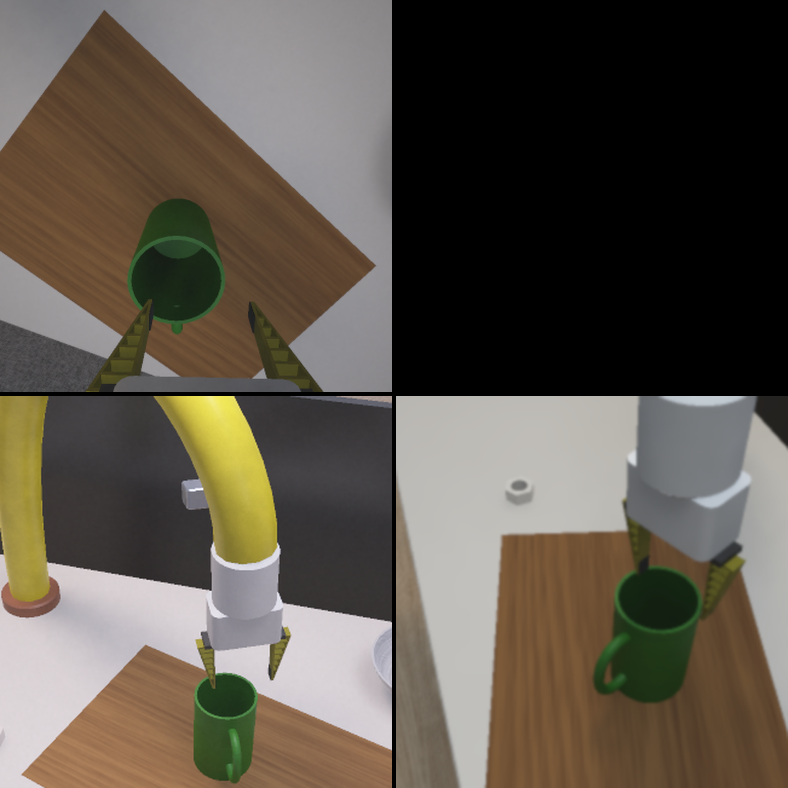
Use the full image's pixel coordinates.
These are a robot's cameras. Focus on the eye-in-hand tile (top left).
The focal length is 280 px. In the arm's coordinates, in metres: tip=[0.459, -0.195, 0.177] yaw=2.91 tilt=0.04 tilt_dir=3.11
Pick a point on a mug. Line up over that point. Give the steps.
Mug: at (177, 264)
Going straight down, the gripper lands at: (193, 234)
Gap right in the image ≈ -0.017 m
Gap up in the image ≈ -0.029 m
Image right, in the arm's axes = (cos(yaw), sin(yaw)) = (cos(2.91), sin(2.91)) = (-0.973, 0.230)
Image up, in the arm's axes = (-sin(yaw), cos(yaw)) = (-0.230, -0.973)
Move = gap right · image right + gap up · image up = -0.017 · (-0.973, 0.230) + (-0.029) · (-0.230, -0.973) = (0.023, 0.024) m
Goal = tip + move = (0.459, -0.195) + (0.023, 0.024) = (0.482, -0.171) m
Distance to move = √(0.023² + 0.024²) = 0.033 m
Lined up to begin with (within 0.02 m)? 0.033 ≥ 0.02, so no
